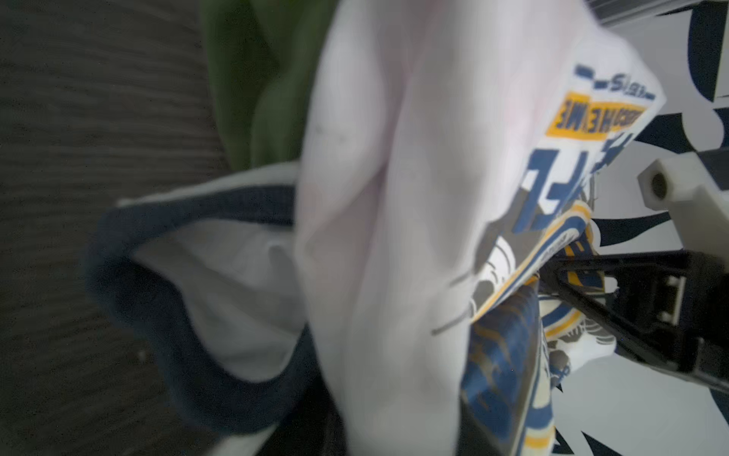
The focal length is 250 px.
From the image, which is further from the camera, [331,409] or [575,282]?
[575,282]

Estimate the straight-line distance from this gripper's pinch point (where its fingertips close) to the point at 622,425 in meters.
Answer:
0.576

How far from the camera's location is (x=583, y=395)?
44.3 cm

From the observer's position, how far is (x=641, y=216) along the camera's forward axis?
38.0cm

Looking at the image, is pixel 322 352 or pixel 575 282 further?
pixel 575 282

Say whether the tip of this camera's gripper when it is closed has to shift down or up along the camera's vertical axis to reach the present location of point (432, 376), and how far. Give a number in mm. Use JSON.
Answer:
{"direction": "up", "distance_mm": 21}

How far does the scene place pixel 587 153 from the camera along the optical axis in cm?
8.9

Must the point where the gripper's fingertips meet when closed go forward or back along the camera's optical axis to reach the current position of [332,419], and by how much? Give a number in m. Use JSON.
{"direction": "back", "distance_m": 0.041}

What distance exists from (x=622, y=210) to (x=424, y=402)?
51.6 cm

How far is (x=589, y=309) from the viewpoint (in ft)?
0.481

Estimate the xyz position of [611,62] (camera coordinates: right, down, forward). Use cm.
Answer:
(6.7, -4.1, 7.0)

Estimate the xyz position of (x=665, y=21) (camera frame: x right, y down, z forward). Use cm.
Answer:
(41.0, -25.8, 34.8)

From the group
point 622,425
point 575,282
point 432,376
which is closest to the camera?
point 432,376

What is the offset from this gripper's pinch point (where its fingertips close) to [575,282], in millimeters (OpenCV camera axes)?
(135, -14, 70)

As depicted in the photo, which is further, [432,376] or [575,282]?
[575,282]

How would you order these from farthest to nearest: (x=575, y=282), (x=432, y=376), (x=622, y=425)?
(x=622, y=425)
(x=575, y=282)
(x=432, y=376)

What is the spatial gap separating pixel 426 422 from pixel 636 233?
518 mm

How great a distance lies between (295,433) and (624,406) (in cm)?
59.8

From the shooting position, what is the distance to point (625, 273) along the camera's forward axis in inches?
6.33

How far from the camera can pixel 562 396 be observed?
18.33 inches

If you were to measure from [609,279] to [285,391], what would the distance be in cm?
20.7

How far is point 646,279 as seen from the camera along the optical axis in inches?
5.75

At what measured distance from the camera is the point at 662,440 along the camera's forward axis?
1.235 ft

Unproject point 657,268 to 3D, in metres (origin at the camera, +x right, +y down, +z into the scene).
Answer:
(0.163, 0.025, 0.142)

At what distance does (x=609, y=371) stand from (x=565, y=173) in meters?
0.528

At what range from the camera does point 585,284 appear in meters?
0.165

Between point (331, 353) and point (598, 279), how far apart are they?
19.4 cm
